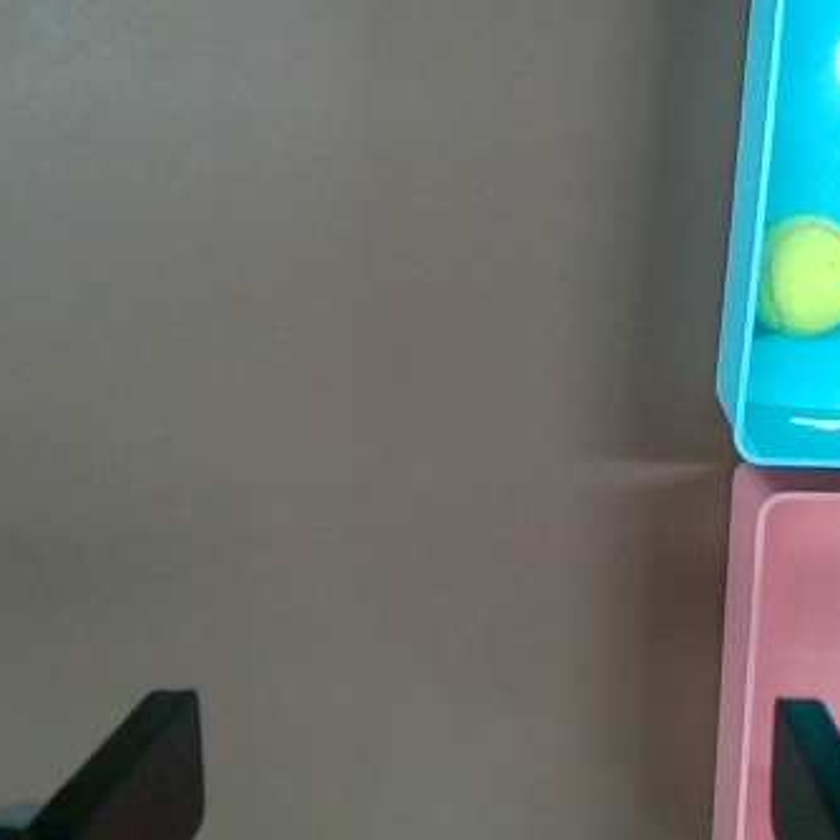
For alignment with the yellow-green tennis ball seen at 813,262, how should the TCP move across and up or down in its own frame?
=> 15.0 centimetres to the right, then 7.3 centimetres up.
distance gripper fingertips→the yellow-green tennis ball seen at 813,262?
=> 40.3 centimetres.
